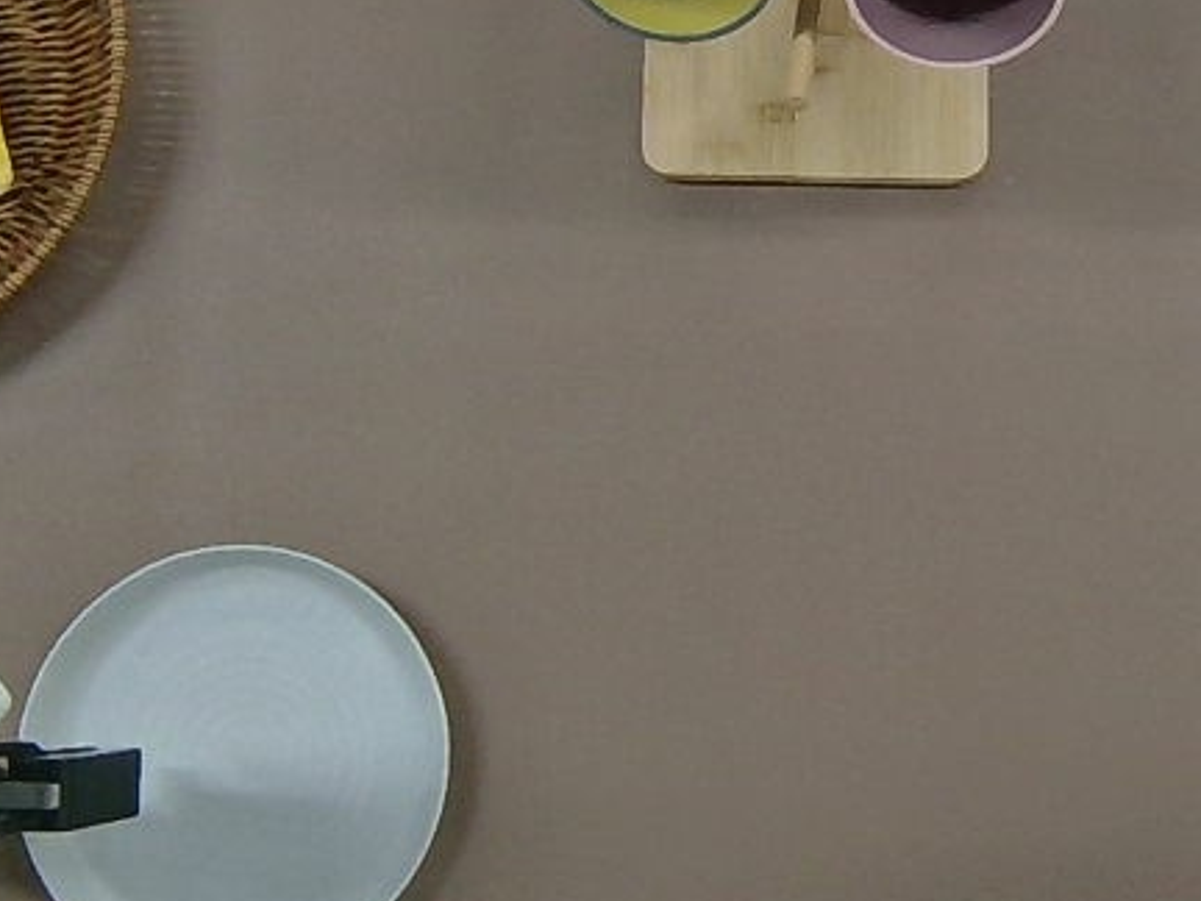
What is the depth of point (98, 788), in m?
0.74
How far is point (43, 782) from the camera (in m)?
0.71
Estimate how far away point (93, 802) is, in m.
0.73
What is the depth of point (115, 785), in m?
0.76
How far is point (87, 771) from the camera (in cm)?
72.8
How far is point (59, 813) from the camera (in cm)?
71.4
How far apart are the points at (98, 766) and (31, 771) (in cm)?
3.4
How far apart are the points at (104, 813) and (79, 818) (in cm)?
1.8
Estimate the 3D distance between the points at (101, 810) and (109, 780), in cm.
2.2
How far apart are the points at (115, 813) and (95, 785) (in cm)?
2.0
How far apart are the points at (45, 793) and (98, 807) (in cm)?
2.8
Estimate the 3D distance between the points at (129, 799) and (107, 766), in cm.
2.4
